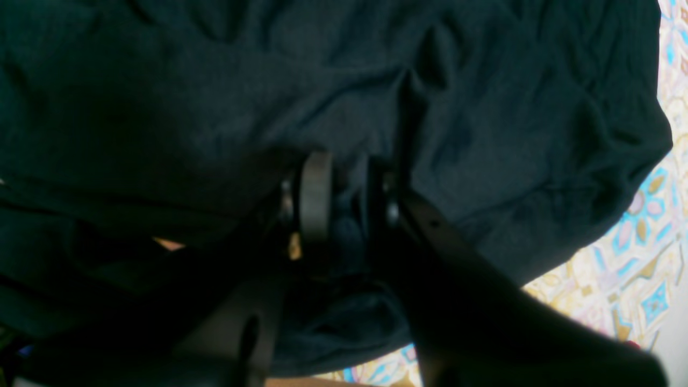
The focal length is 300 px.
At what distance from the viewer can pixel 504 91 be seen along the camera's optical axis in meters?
0.158

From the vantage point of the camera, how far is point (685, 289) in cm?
21.7

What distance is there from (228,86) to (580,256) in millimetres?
237

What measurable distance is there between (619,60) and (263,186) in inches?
8.89

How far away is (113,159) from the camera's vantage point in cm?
12.4

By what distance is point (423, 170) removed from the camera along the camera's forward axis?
143 millimetres

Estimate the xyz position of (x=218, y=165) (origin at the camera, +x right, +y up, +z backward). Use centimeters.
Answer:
(-5.6, 1.3, -13.2)

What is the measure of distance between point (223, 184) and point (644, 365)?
137mm

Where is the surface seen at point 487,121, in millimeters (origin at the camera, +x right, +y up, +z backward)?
(75, 38, -154)

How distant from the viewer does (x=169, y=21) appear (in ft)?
0.416

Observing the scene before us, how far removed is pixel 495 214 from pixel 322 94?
109 millimetres

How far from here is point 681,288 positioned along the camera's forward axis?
217mm

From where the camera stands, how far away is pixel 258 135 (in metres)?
0.133

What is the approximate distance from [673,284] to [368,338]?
24.3 centimetres

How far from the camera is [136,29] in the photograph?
4.80 inches

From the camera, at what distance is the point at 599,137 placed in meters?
0.160

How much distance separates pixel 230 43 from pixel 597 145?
0.643 ft

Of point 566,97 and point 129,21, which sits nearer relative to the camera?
point 129,21

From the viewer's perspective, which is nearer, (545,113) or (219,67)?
(219,67)

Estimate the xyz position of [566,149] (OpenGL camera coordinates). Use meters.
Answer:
(0.124, 0.025, -0.163)

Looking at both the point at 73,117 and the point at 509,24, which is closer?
the point at 73,117
